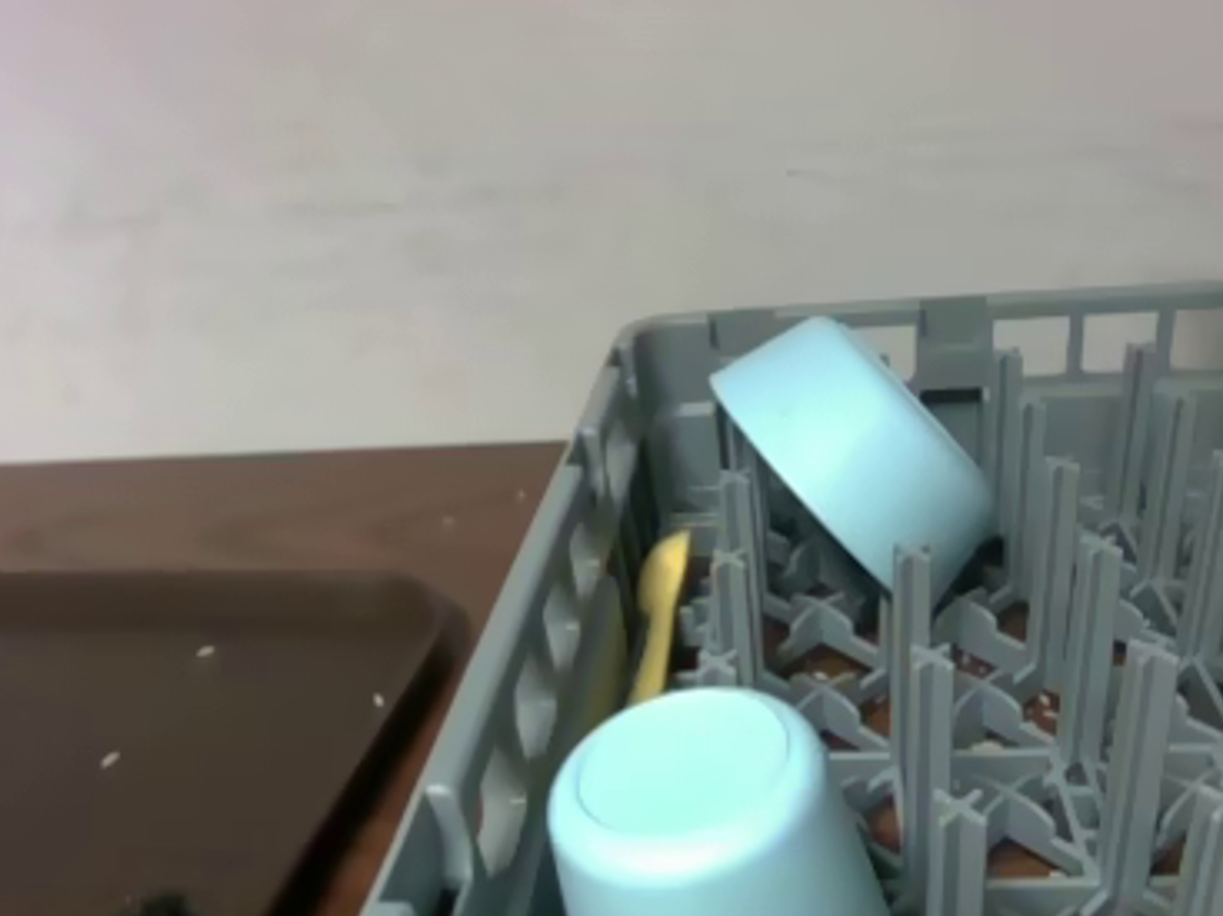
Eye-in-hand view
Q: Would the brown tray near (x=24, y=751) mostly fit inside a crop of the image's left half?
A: yes
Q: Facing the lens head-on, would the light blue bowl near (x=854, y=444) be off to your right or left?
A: left
